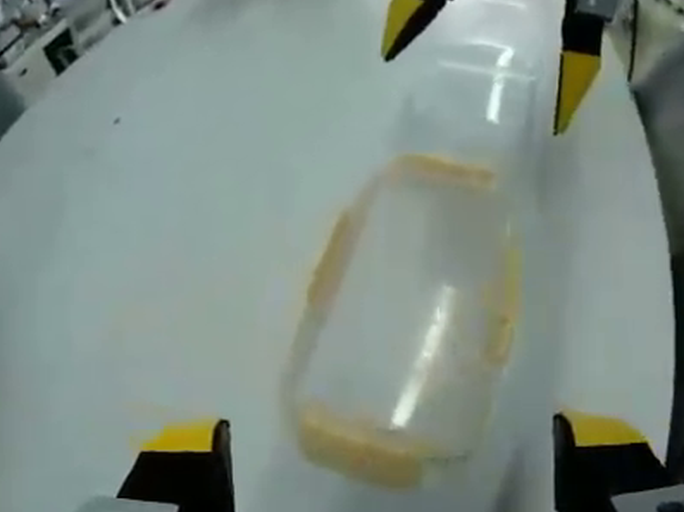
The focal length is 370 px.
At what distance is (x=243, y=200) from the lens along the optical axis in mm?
265

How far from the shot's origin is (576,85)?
14.5cm

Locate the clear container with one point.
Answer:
(410,319)

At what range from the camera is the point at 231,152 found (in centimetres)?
29.8

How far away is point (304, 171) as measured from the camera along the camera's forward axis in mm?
270

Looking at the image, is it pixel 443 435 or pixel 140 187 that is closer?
pixel 443 435

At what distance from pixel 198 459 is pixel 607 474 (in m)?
0.100

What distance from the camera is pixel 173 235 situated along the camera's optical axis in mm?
260

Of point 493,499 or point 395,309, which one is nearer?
point 493,499

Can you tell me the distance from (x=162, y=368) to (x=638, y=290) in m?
0.307

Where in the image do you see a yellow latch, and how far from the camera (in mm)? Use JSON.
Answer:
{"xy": [359, 452], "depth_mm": 164}

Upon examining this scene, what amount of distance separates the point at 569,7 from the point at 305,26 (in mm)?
387

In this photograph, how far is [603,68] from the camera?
305mm

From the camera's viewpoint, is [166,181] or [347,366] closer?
[347,366]

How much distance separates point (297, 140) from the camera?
291 mm

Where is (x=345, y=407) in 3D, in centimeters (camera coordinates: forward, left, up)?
(17.8, 0.0, -7.8)

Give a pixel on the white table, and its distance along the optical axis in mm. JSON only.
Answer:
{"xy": [143, 216], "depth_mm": 278}

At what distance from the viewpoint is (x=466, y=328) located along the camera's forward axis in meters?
0.189

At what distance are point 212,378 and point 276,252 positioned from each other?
8.9 centimetres

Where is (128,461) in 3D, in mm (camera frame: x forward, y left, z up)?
(175, 140, -127)
